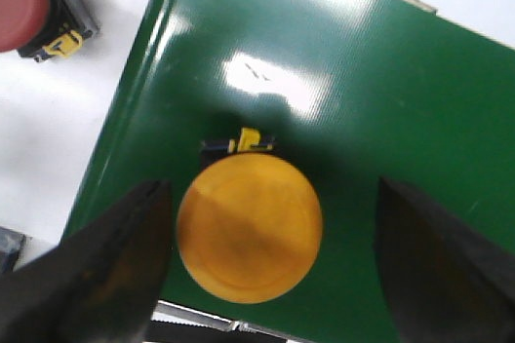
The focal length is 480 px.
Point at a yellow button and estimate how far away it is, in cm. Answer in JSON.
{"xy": [250, 219], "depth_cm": 13.8}
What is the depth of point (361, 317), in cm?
21.4
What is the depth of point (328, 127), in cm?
20.2
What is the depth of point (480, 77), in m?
0.208
